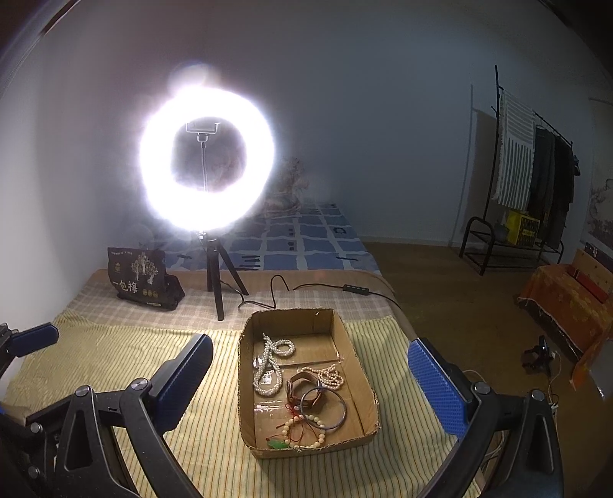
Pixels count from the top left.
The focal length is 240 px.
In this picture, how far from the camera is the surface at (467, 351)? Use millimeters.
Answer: Roughly 823 millimeters from the viewpoint.
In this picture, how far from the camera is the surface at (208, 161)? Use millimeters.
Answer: Roughly 397 millimeters from the viewpoint.
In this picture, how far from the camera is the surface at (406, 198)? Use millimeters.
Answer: Roughly 1744 millimeters from the viewpoint.
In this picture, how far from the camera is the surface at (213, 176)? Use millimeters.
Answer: Roughly 413 millimeters from the viewpoint.
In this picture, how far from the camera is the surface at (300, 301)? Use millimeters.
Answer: Roughly 575 millimeters from the viewpoint.
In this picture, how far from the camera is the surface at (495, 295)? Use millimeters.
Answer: Roughly 1197 millimeters from the viewpoint.
